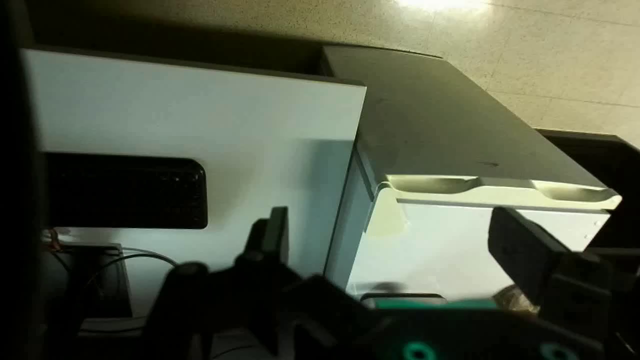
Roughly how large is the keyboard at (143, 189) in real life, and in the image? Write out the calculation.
Physical span ≈ 31.0 cm
Edge pixels: (47, 191), (206, 189)
Span in the image = sqrt((206 - 47)^2 + (191 - 189)^2) = 159 px
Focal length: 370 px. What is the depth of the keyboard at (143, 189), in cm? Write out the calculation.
Depth = focal length * physical span / span in the image = 370 * 31.0 / 159 = 72.1 cm
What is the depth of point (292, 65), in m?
1.395
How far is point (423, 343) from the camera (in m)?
0.078
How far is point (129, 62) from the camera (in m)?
0.621
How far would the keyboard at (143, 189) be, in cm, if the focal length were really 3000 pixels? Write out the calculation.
Depth = focal length * physical span / span in the image = 3000 * 31.0 / 159 = 584.9 cm
